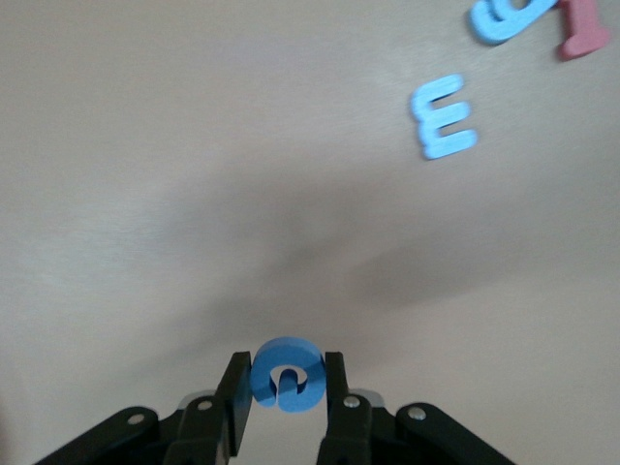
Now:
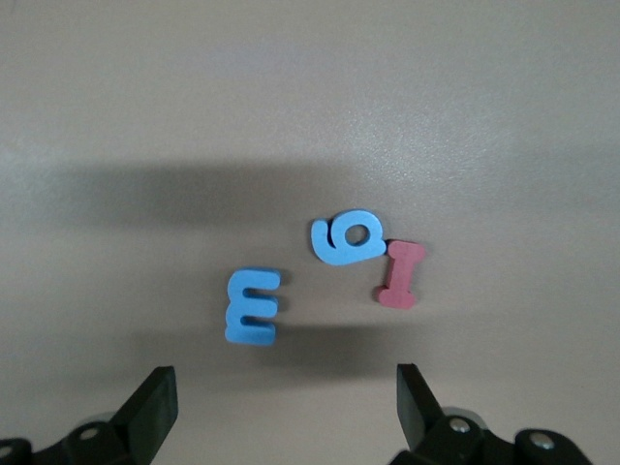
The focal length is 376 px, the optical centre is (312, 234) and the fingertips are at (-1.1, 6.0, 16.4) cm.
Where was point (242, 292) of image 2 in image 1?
[429, 106]
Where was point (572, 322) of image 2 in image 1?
out of view
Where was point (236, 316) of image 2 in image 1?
[431, 131]
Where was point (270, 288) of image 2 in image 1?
[454, 89]
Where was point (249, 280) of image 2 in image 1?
[431, 90]
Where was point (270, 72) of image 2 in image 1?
out of view
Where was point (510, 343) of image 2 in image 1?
out of view
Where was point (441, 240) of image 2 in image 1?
out of view
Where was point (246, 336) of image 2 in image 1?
[448, 146]
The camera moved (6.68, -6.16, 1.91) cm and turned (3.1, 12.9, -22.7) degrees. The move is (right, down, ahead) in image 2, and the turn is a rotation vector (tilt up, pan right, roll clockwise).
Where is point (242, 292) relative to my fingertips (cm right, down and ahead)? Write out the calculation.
In image 1: (429, 106)
Lens distortion: small
Without the rotation = (429, 106) rotated by (-3.1, -12.9, 22.7) degrees = (375, 169)
Shift in x = 375 - 242 = 133 px
Pixels from centre = 375 - 312 = 63 px
Depth = (focal length * move right - pixels from centre * move ahead) / shift = (376 * 6.68 - 63 * 1.91) / 133 = (2511.68 - 120.33) / 133 = 2391.35 / 133 = 18.0 cm
Right of the camera = (x - centre x) * depth / focal length = (242 - 312) * 18.0 / 376 = -3.4 cm
Down from the camera = (y - centre y) * depth / focal length = (292 - 234) * 18.0 / 376 = 2.8 cm
Offset = (right, down, depth) - fingertips = (-3.4, 2.8, 18.0) - (-1.1, 6.0, 16.4) = (-2.3, -3.2, 1.6) cm
Between the fingers? no
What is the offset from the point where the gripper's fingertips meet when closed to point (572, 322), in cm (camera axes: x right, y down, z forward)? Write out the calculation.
In image 1: out of view, so can't triangulate
Depth ~ 19.1 cm
Right of the camera ~ 13.4 cm
Down from the camera ~ 4.5 cm
Offset = (right, down, depth) - fingertips = (13.4, 4.5, 19.1) - (-1.1, 6.0, 16.4) = (14.5, -1.5, 2.7) cm
Between the fingers? no
